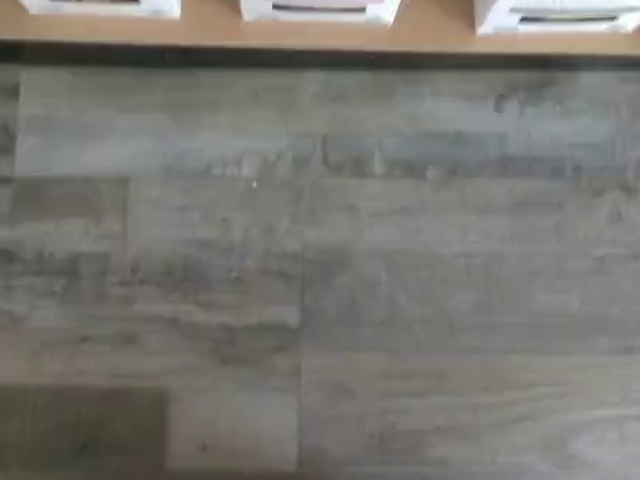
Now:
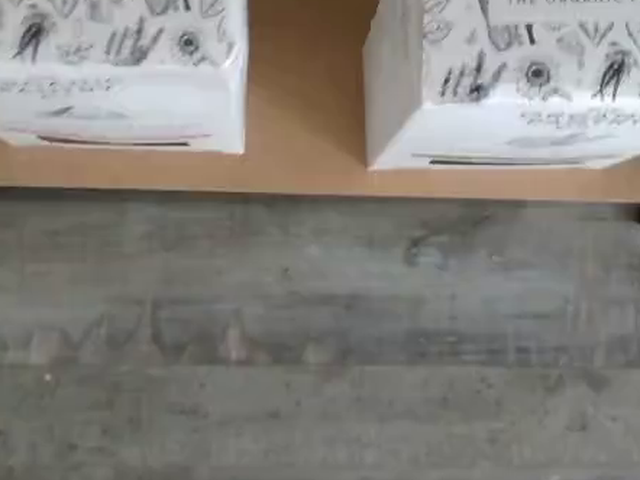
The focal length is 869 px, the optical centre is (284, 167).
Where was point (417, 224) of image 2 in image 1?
[502, 86]
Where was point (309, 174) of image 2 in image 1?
[436, 38]
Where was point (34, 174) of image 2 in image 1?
[257, 39]
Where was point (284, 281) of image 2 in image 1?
[411, 123]
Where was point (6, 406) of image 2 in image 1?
[227, 202]
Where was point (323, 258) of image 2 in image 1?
[438, 108]
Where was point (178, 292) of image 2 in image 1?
[339, 130]
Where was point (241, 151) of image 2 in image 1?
[391, 23]
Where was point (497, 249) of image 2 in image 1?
[559, 101]
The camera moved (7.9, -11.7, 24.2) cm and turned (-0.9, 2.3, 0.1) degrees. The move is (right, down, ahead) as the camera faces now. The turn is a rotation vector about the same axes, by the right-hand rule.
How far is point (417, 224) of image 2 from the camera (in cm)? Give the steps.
In image 1: (502, 86)
Lens distortion: small
Without the rotation = (502, 86) rotated by (0.9, -2.3, -0.1) degrees = (465, 73)
Parallax in y = 73 − 224 = -151 px
Pixels from centre = 73 − 167 = -94 px
Depth = (focal length × move down − pixels from centre × move ahead) / parallax = (869 × (-11.7) − (-94) × 24.2) / (-151) = (-10167.3 − (-2274.8)) / (-151) = -7892.5 / (-151) = 52.3 cm
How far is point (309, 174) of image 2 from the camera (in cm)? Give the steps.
In image 1: (436, 38)
Lens distortion: small
Without the rotation = (436, 38) rotated by (0.9, -2.3, -0.1) degrees = (400, 25)
Parallax in y = 25 − 174 = -149 px
Pixels from centre = 25 − 167 = -142 px
Depth = (focal length × move down − pixels from centre × move ahead) / parallax = (869 × (-11.7) − (-142) × 24.2) / (-149) = (-10167.3 − (-3436.4)) / (-149) = -6730.9 / (-149) = 45.2 cm
